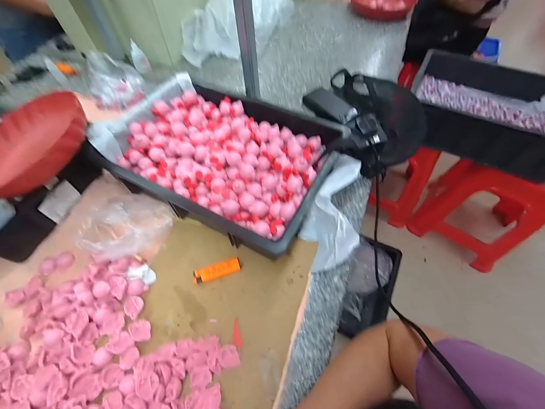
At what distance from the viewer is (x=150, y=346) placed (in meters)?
0.385

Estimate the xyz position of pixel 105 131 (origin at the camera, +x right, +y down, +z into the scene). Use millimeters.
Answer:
(-346, -152, 524)

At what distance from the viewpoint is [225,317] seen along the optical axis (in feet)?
1.351

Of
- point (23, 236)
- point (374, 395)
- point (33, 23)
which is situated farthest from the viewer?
point (33, 23)

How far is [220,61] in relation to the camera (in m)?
0.843

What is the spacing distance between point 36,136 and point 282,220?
585mm

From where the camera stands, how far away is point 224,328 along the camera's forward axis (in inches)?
15.87

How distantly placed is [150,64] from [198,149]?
1.770 feet

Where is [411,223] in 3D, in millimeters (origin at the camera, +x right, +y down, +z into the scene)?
(739, 100, 1345)

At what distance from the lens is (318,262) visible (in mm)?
458

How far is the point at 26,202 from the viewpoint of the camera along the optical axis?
1.468 feet

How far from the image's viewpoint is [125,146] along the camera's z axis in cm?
55.4

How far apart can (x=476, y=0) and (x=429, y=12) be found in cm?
19.8

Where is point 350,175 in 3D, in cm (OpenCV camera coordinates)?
(14.5, -5.5, 47.4)

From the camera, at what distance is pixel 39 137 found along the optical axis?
0.567 metres

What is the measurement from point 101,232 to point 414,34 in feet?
5.350

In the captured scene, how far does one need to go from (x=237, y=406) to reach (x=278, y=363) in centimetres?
7.7

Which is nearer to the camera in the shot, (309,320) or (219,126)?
(309,320)

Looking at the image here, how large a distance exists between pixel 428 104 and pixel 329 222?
2.463 feet

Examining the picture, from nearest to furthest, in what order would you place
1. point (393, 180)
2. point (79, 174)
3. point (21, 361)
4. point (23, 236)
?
point (21, 361), point (23, 236), point (79, 174), point (393, 180)

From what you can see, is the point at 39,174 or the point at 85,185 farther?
the point at 85,185

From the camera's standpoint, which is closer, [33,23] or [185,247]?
[185,247]
